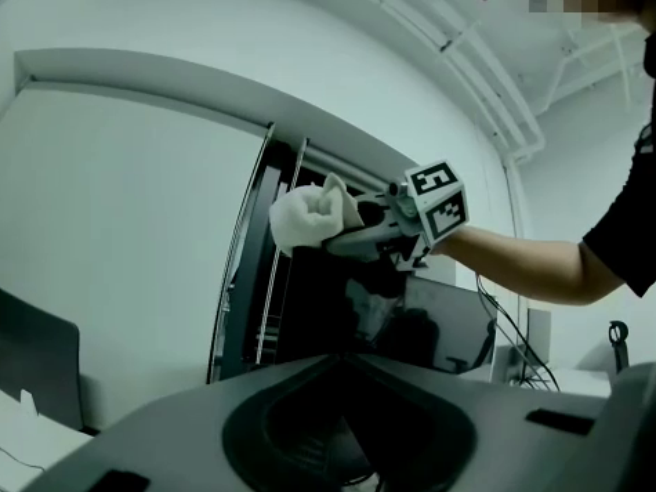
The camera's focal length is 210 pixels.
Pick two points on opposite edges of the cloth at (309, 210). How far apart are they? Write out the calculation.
True size ≈ 6.9 cm
Edges: (298, 187), (324, 239)
Size in pixels = √((324 - 298)² + (239 - 187)²) = 58 px
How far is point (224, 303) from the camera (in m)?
0.56
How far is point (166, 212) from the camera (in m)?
0.48
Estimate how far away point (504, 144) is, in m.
1.52
